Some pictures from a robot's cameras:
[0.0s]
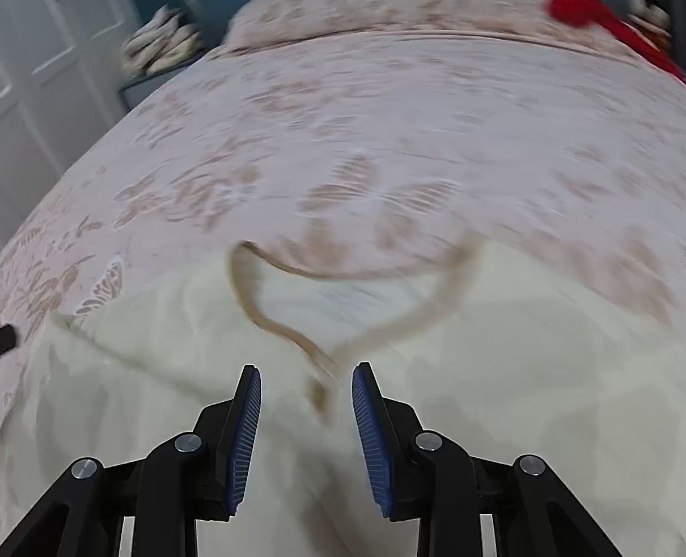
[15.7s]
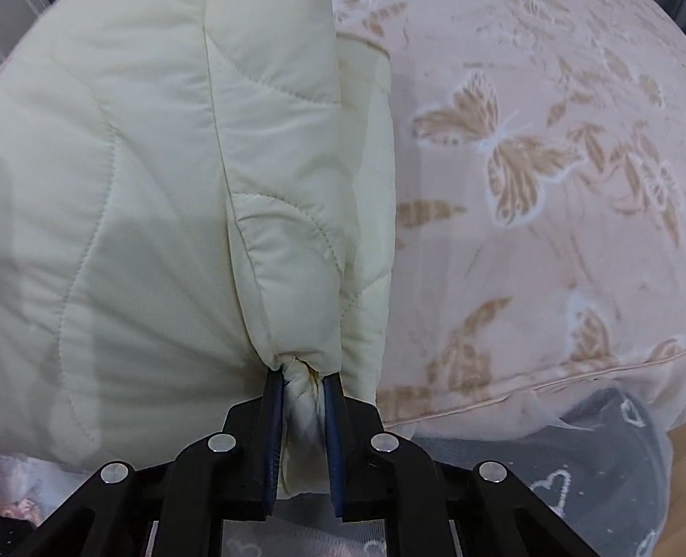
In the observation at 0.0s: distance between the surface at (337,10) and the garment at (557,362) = 1.057 meters
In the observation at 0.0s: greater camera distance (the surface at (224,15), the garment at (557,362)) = The surface at (224,15)
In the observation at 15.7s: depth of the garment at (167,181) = 0.093 meters
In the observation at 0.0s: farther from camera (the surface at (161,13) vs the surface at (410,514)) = The surface at (161,13)
